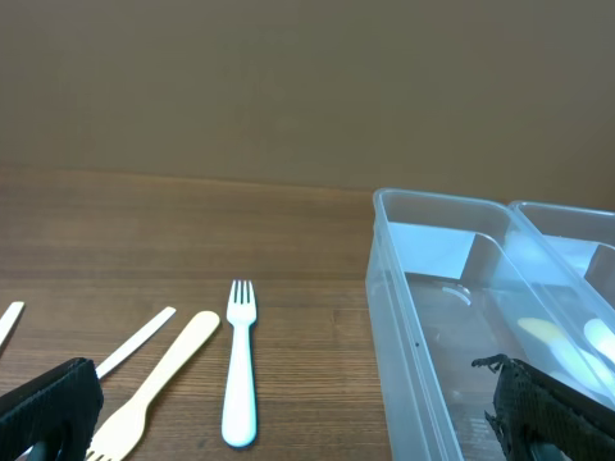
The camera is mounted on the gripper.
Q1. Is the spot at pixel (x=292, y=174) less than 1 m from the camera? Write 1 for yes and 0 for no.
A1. 1

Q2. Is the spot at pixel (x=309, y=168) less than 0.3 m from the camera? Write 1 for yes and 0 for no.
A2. 0

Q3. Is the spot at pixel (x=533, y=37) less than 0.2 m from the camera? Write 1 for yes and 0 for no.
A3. 0

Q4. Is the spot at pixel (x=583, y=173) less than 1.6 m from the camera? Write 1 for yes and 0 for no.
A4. 1

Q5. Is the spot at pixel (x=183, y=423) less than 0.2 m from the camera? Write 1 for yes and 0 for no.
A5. 0

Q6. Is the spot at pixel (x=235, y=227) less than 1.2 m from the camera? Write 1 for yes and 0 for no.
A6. 1

